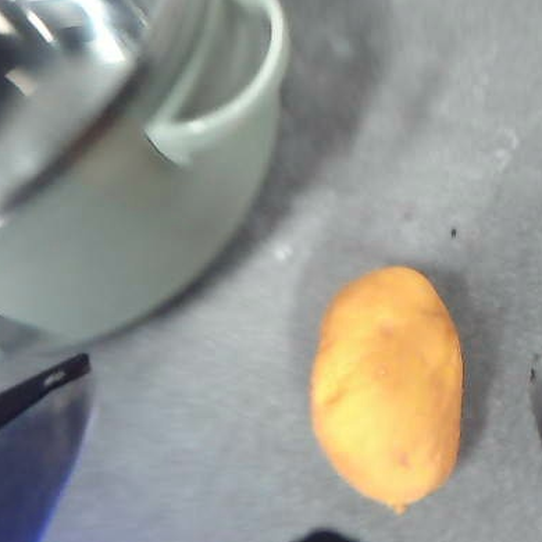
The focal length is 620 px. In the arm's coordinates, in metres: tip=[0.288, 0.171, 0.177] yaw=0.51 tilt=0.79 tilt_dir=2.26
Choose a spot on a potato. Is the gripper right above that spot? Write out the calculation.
Potato: pixel (388, 384)
Where the gripper would land: (363, 433)
Gap right in the image ≈ 0.011 m
Gap up in the image ≈ 0.017 m
Image right, in the arm's axes = (cos(yaw), sin(yaw)) = (cos(0.51), sin(0.51)) = (0.873, 0.488)
Image up, in the arm's axes = (-sin(yaw), cos(yaw)) = (-0.488, 0.873)
Move = gap right × image right + gap up × image up = 0.011 × (0.873, 0.488) + 0.017 × (-0.488, 0.873) = (0.001, 0.020) m
Target = tip + move = (0.288, 0.171) + (0.001, 0.020) = (0.289, 0.191) m
Distance to move = √(0.001² + 0.020²) = 0.02002 m
Lined up (within 0.02 m)? 0.02002 ≥ 0.02, so no
